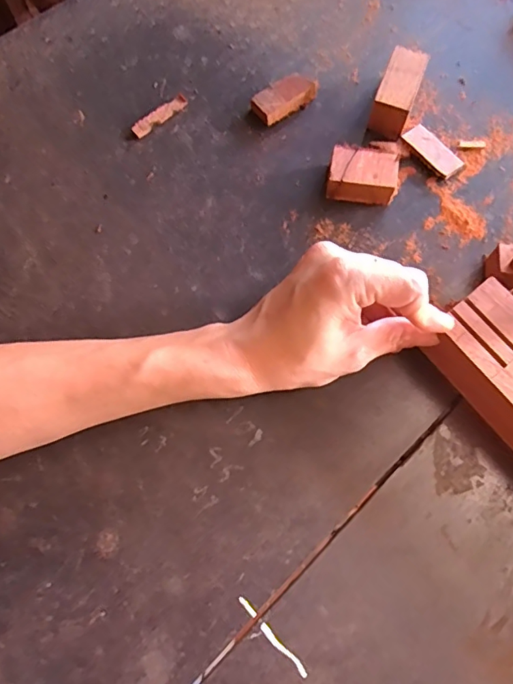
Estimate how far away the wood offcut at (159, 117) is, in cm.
39.4
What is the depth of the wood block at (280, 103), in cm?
39.4
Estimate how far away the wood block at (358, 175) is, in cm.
36.9
